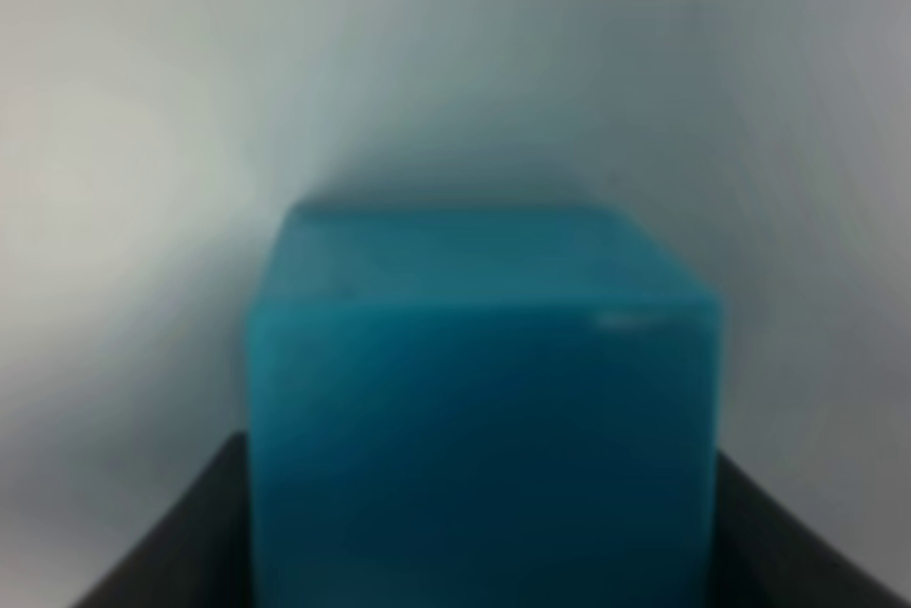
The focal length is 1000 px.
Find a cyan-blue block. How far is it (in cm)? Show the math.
Position in the image: (480, 388)
Edge pixels: (250, 411), (716, 411)
Size in the image = 716 - 250 = 466 px
Actual size ≈ 4.3 cm
Depth = focal length × actual size / size in the image = 1000 × 4.3 / 466 = 9.2 cm
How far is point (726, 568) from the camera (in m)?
0.098
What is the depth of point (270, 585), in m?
0.095
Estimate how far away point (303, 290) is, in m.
0.093
